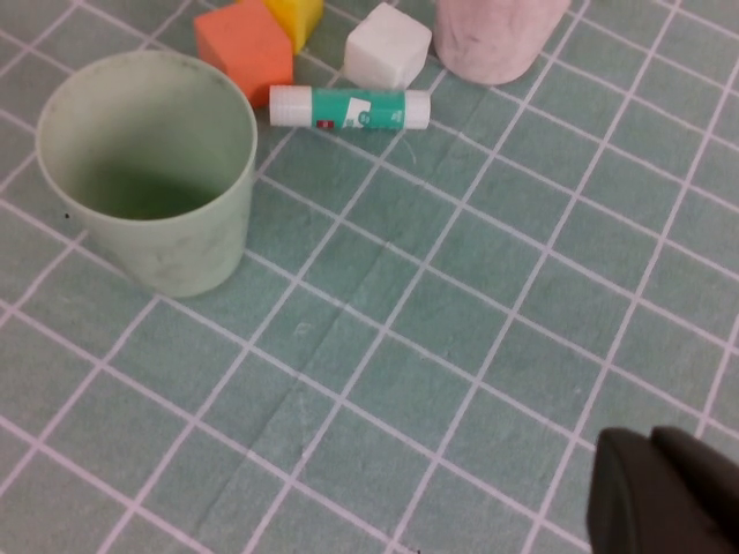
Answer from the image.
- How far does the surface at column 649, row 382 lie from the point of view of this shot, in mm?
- 349 mm
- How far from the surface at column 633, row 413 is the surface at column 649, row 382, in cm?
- 1.9 cm
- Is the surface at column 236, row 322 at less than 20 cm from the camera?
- No
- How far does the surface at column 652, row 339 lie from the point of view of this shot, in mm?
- 359 mm
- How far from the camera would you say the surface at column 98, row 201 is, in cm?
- 30.4 cm
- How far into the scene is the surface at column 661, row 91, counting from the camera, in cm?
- 43.2 cm
